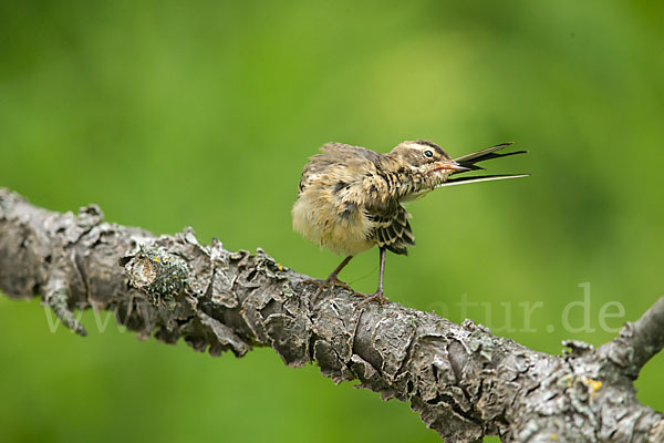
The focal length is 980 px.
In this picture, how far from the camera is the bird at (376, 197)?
0.398 m
